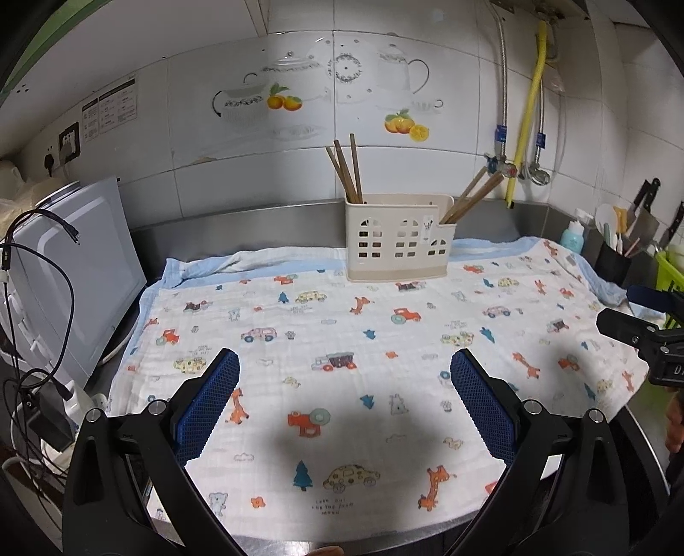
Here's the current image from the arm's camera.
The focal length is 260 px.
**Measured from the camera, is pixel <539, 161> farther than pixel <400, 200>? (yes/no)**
yes

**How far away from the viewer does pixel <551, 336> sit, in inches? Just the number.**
12.7

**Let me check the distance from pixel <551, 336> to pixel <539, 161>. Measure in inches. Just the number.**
20.3

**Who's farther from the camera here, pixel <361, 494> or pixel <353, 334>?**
pixel <353, 334>

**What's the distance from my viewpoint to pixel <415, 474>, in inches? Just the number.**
7.5

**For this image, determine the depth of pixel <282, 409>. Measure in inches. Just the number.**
10.1

